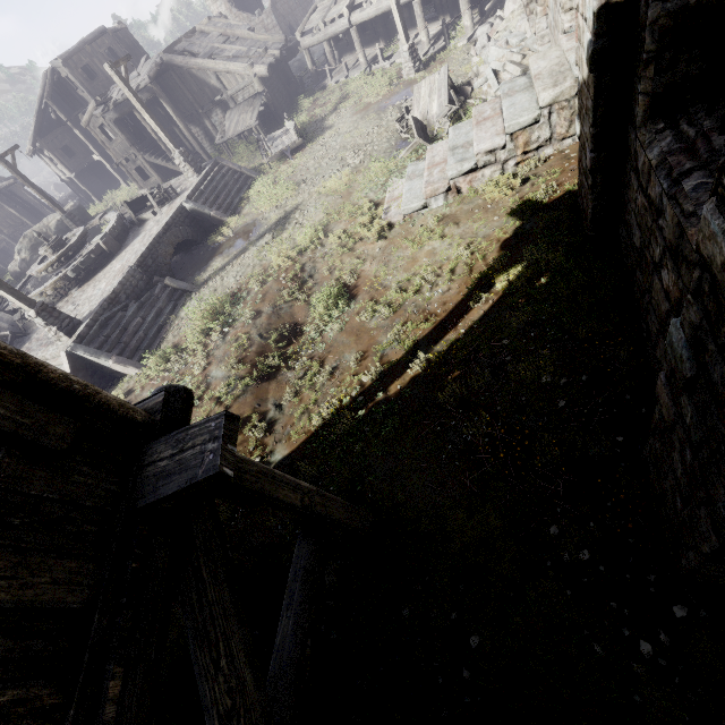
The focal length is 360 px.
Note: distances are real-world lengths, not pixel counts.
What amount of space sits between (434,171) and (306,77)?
82.3 ft

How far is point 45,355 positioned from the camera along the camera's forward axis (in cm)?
1180

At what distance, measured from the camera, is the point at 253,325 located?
10.6m

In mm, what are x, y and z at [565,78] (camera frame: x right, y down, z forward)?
(4249, -5929, 7574)

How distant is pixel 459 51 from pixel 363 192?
10.1 metres

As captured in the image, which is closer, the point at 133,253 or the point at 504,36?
the point at 504,36

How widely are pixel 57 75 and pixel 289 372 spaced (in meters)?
37.5

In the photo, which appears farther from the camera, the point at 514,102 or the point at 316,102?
the point at 316,102

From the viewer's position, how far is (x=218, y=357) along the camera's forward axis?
33.8ft

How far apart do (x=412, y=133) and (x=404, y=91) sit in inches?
192

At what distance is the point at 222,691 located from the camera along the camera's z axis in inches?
86.2

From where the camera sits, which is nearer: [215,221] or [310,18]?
[215,221]

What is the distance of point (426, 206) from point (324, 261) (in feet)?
11.3

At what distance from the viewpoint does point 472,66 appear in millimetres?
14109

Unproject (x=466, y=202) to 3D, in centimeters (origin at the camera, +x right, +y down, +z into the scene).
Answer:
(268, -415, 938)

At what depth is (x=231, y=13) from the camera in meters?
34.8

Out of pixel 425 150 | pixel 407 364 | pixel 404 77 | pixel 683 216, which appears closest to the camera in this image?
pixel 683 216

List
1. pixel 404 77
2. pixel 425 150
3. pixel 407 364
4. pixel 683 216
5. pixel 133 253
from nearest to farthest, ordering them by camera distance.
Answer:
pixel 683 216
pixel 407 364
pixel 425 150
pixel 133 253
pixel 404 77

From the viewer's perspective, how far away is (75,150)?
32.3 m

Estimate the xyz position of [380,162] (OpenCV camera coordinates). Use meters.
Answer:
(0.59, -6.73, 12.20)

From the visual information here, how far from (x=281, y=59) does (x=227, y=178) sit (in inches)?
455

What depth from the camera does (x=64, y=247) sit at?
643 inches

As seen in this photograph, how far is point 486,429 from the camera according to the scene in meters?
5.58
